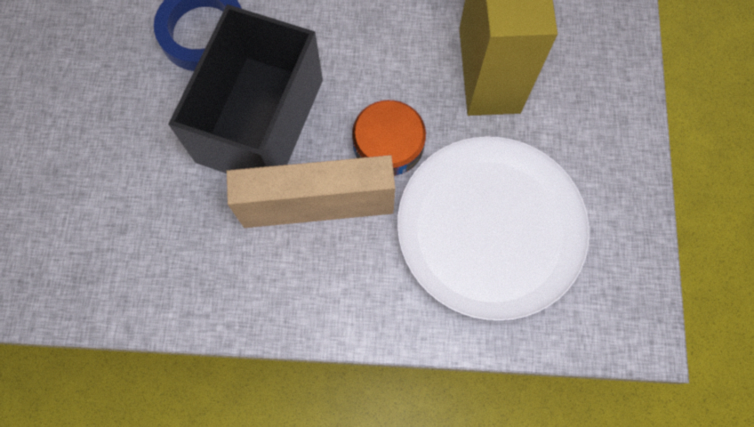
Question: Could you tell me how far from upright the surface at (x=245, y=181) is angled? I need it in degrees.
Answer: 90

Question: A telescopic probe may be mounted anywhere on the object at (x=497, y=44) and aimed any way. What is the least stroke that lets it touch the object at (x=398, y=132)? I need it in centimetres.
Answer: 5.9

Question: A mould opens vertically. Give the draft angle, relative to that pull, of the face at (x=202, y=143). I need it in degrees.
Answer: 0

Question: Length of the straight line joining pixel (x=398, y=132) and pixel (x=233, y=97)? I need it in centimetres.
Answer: 21.0

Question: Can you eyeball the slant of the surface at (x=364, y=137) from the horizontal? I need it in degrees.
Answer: 0

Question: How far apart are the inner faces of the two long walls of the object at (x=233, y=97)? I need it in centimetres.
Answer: 9.3

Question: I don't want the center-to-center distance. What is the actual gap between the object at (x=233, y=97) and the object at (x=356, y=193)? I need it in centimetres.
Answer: 0.5

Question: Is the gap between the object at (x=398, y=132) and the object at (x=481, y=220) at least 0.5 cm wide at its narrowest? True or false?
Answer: true

